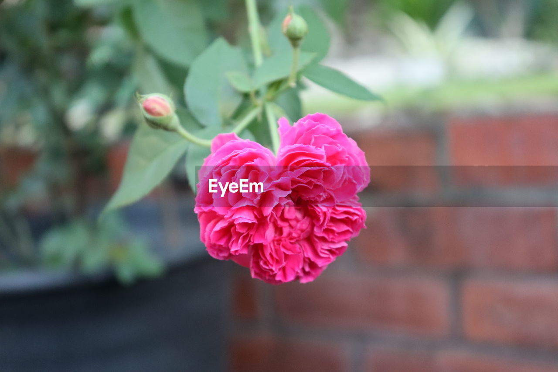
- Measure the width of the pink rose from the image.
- 2.8 in
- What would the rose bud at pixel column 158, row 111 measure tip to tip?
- 0.9 in
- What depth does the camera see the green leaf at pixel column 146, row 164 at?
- 15.0 in
